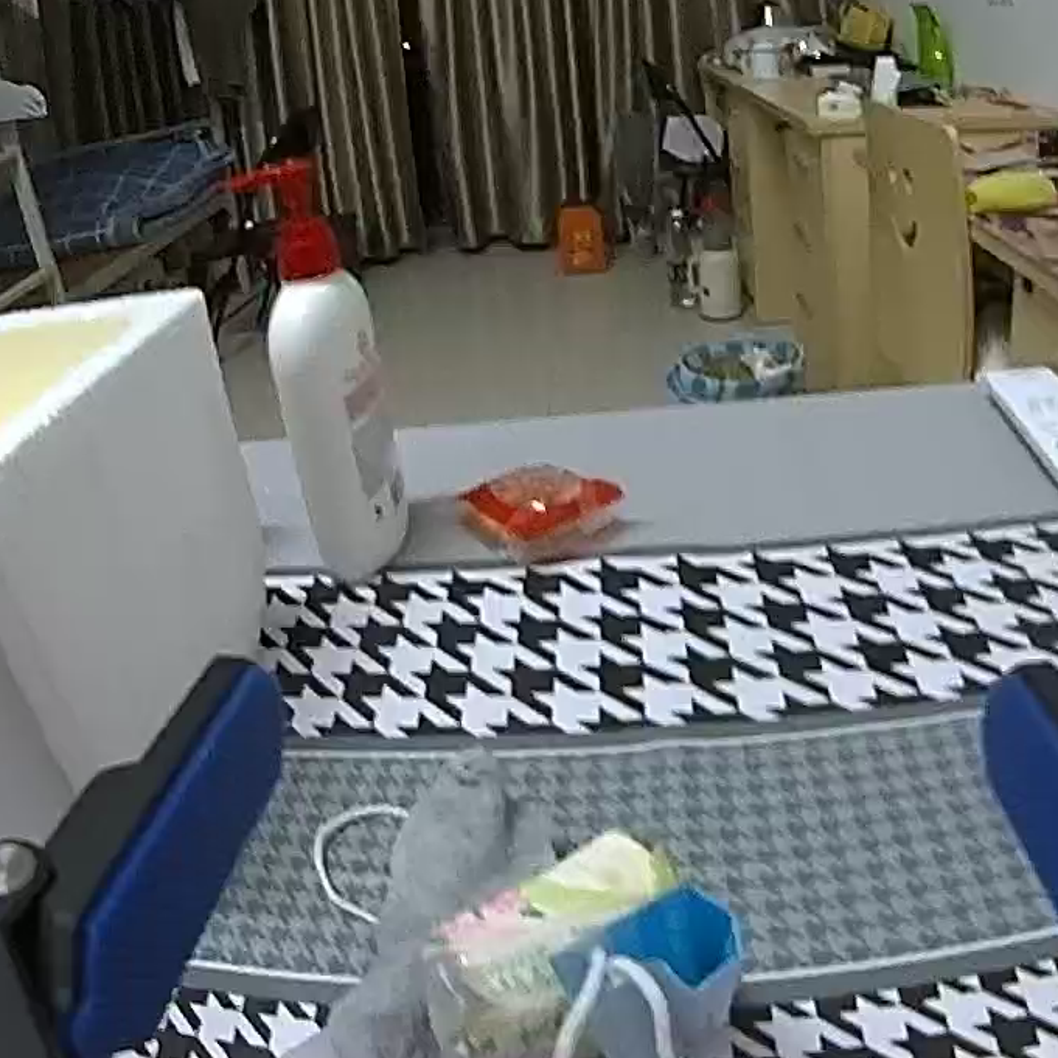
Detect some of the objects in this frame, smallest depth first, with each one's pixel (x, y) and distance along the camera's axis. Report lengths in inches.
1. white pump bottle: [328, 375]; 16.2 in
2. red snack packet: [532, 511]; 18.0 in
3. wooden chair: [920, 247]; 45.8 in

